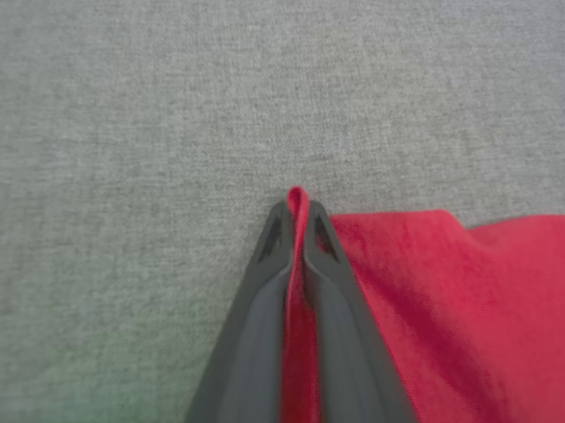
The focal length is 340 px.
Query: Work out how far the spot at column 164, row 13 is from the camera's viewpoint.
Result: It's roughly 112 mm from the lens.
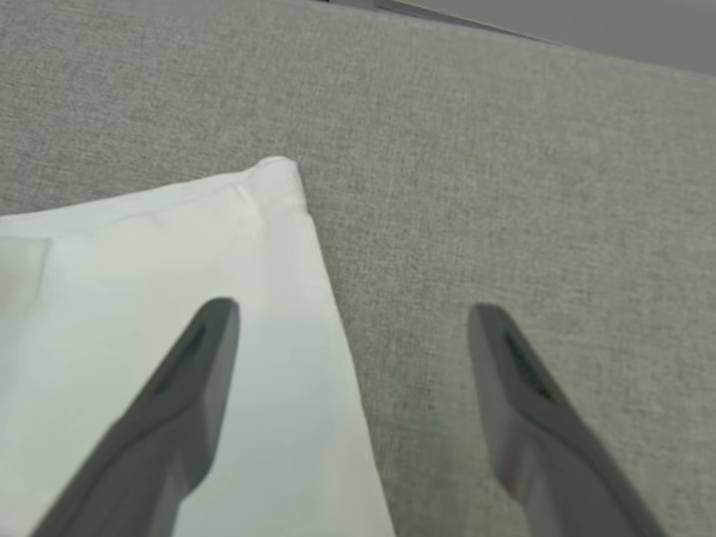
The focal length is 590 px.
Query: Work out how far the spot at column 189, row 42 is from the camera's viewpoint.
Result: It's roughly 198 mm from the lens.
